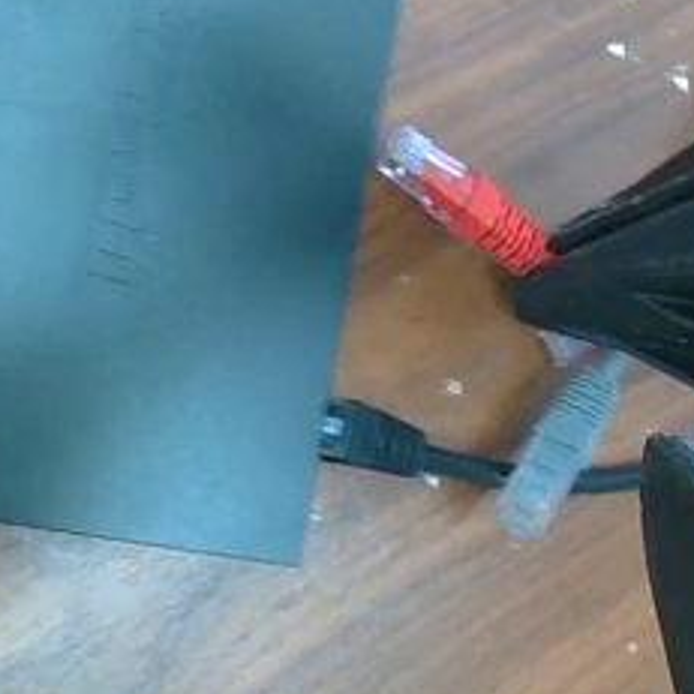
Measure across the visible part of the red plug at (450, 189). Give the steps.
True size ≈ 4.5 cm
Endpoints: (391, 138), (540, 266)
Size in pixels = √((540 - 391)² + (266 - 138)²) = 196 px
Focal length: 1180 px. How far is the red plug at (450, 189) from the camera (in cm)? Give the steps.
Distance = focal length · true size / size in pixels = 1180 · 4.5 / 196 = 27.1 cm
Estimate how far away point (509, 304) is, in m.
0.28
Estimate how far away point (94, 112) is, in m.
0.20
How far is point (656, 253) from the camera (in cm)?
22.8
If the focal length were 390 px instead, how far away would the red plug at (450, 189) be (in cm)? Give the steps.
Distance = focal length · true size / size in pixels = 390 · 4.5 / 196 = 9.0 cm
